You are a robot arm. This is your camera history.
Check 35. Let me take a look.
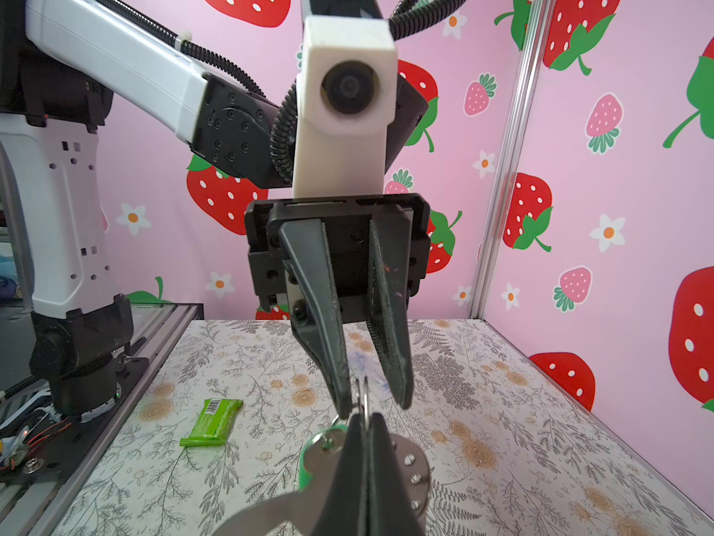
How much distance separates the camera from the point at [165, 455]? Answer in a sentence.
From the lens, the point at [165, 455] is about 0.378 meters away.
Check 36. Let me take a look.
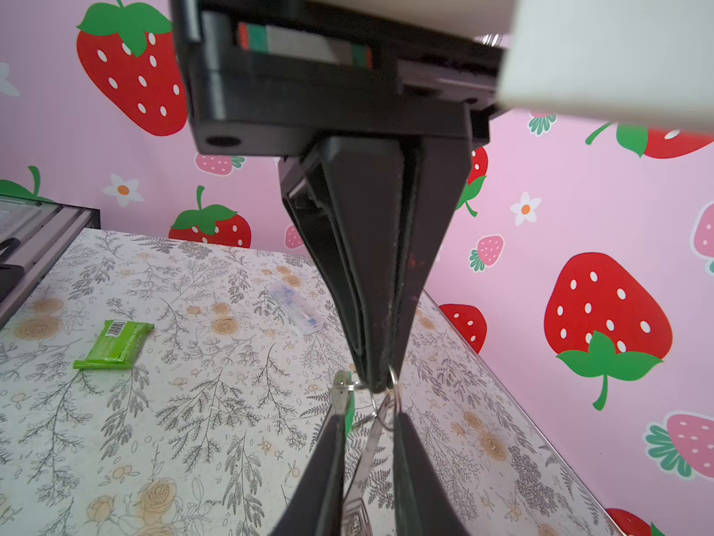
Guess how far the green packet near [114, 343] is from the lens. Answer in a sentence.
The range from the camera to the green packet near [114, 343] is 0.374 meters.
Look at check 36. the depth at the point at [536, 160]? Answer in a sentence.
Looking through the camera, the point at [536, 160] is about 0.583 meters away.
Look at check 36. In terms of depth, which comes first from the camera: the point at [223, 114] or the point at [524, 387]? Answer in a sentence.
Between the point at [223, 114] and the point at [524, 387], the one closer to the camera is the point at [223, 114].
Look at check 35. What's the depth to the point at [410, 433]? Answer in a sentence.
Relative to the camera, the point at [410, 433] sits at a depth of 0.436 meters.
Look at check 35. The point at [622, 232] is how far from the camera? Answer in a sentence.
Looking through the camera, the point at [622, 232] is about 0.495 meters away.
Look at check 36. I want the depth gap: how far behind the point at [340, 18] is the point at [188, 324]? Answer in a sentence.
The distance from the camera to the point at [188, 324] exceeds that to the point at [340, 18] by 0.387 meters.
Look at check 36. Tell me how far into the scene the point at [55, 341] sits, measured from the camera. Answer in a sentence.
The point at [55, 341] sits 0.369 meters from the camera.
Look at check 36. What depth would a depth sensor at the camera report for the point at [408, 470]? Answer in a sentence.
The z-distance from the camera to the point at [408, 470] is 0.071 meters.
